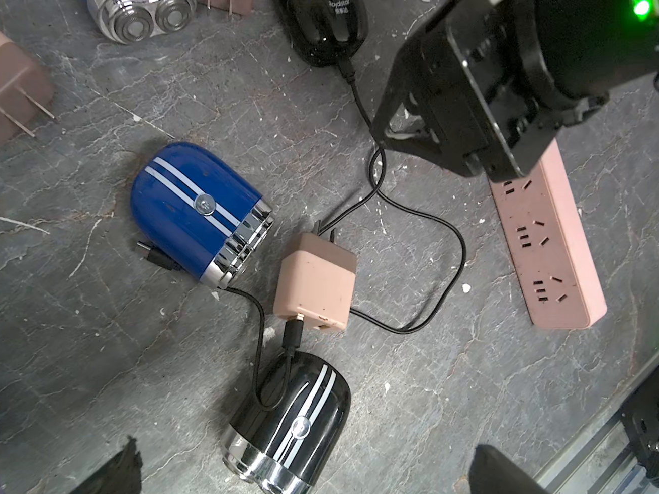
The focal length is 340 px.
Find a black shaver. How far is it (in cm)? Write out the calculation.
Location: (282, 434)
Edges: (248, 396), (331, 451)
Apparent size = √((331 - 248)² + (451 - 396)²) = 100 px
Actual size ≈ 5.4 cm
Depth = focal length × actual size / apparent size = 340 × 5.4 / 100 = 18.4 cm
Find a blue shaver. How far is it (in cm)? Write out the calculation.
Location: (204, 219)
Edges: (158, 265), (229, 167)
Apparent size = √((229 - 158)² + (265 - 167)²) = 121 px
Actual size ≈ 6.4 cm
Depth = focal length × actual size / apparent size = 340 × 6.4 / 121 = 18.0 cm
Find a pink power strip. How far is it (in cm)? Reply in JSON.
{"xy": [556, 273], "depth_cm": 25.3}
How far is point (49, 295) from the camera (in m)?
0.173
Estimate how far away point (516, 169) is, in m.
0.145
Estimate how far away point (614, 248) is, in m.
0.329
